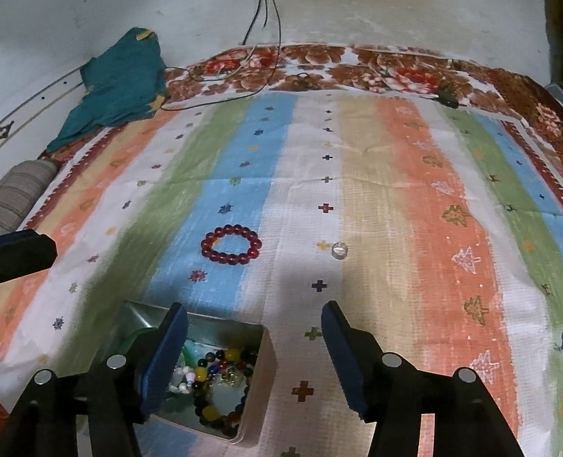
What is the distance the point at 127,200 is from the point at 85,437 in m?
0.382

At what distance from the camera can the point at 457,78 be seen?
643mm

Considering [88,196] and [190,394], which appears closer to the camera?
[190,394]

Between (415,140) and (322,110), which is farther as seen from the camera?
(322,110)

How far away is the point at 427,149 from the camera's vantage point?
0.441 m

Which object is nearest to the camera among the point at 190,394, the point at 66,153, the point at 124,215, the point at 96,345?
the point at 190,394

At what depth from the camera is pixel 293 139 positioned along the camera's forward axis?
0.494 metres

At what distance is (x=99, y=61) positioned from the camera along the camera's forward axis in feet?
2.753

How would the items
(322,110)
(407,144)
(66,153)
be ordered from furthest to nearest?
(66,153), (322,110), (407,144)

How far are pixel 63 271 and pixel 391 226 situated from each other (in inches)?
18.88

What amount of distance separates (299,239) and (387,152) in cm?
24.8

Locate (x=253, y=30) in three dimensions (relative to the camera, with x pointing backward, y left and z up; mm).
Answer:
(-815, 84, 746)

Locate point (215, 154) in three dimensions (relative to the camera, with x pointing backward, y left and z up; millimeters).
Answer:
(-490, 123, 140)

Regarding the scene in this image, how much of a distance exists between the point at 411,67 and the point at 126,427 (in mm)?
978

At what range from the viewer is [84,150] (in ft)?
2.105

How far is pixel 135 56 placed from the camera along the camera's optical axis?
821 mm

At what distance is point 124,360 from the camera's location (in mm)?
69

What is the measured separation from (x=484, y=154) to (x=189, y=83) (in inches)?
35.83

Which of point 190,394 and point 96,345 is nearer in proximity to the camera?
point 190,394

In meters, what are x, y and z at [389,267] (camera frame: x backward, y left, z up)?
(-0.285, -0.122, -0.042)

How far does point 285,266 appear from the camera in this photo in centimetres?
30.1

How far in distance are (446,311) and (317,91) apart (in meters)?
0.636

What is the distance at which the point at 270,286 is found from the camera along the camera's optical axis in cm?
28.6
